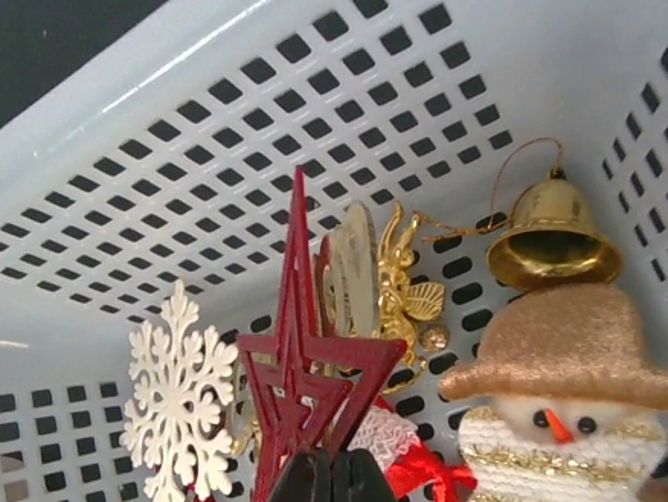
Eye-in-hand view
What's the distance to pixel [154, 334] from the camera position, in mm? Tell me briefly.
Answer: The camera is separated from pixel [154, 334] by 237mm.
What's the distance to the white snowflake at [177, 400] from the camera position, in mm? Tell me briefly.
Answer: The camera is separated from the white snowflake at [177, 400] by 223mm.
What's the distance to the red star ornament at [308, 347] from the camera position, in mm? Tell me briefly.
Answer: The camera is separated from the red star ornament at [308, 347] by 113mm.
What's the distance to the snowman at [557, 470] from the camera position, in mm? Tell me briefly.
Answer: The camera is separated from the snowman at [557, 470] by 161mm.
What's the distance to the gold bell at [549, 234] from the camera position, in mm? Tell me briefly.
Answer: The camera is separated from the gold bell at [549, 234] by 175mm.
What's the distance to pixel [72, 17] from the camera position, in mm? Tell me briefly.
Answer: The camera is separated from pixel [72, 17] by 322mm.
